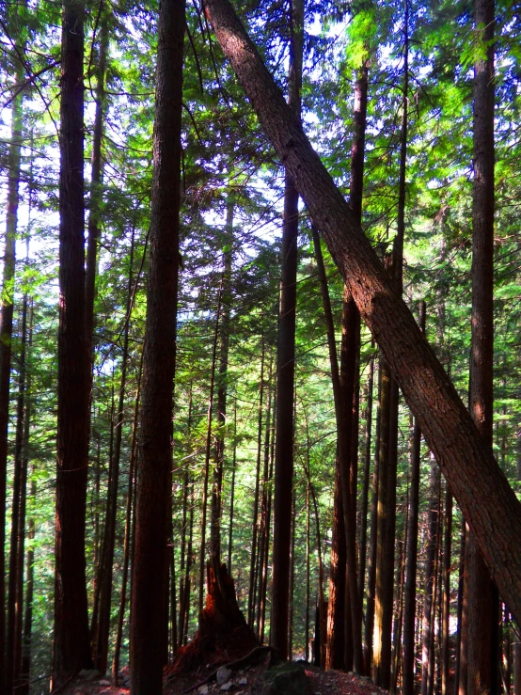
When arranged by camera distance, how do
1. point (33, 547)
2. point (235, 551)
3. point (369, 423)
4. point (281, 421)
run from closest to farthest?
point (281, 421) → point (369, 423) → point (33, 547) → point (235, 551)

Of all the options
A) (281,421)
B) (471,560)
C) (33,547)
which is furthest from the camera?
(33,547)

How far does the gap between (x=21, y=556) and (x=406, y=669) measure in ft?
38.0

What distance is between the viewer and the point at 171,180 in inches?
185

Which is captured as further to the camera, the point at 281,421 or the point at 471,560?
the point at 281,421

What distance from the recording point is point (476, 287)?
686cm

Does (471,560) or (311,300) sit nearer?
(471,560)

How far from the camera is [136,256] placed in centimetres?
956

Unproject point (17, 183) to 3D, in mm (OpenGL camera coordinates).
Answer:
(-5367, 3613, -9547)

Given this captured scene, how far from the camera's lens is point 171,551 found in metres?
10.2

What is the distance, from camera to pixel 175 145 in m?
4.76

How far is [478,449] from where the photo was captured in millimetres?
2480

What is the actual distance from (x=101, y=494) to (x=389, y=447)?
496 inches

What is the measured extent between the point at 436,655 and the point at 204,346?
2273 centimetres

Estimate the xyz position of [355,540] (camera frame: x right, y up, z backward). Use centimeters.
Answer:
(127, -258, -580)

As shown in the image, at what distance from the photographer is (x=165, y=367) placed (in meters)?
4.48

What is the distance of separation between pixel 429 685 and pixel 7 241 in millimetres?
20876

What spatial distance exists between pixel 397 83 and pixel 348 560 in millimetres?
7701

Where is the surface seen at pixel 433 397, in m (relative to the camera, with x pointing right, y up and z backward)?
(1.07, -0.31, -2.69)

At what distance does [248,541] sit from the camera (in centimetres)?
2344

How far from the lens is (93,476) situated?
15.1 m

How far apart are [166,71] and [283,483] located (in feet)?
22.4

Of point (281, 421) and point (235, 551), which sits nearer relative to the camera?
point (281, 421)
